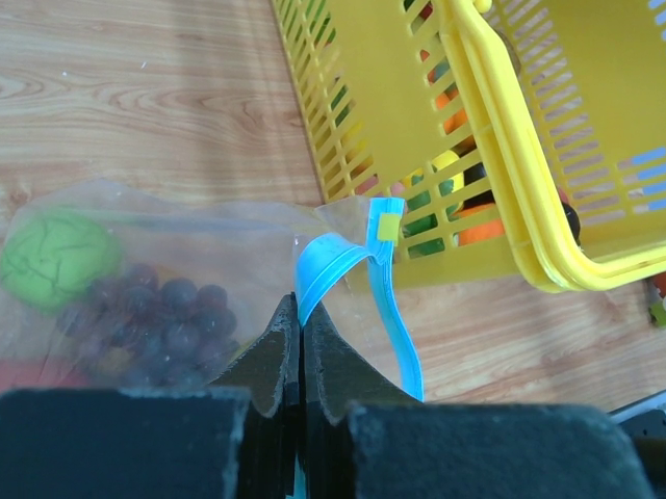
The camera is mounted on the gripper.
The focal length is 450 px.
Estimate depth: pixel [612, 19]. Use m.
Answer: 0.439 m
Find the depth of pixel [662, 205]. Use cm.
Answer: 41.3 cm
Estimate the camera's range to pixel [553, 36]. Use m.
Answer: 0.485 m
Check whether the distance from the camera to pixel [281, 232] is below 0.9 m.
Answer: yes
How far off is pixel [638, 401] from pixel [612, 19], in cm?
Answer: 43.4 cm
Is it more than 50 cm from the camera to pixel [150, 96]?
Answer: no
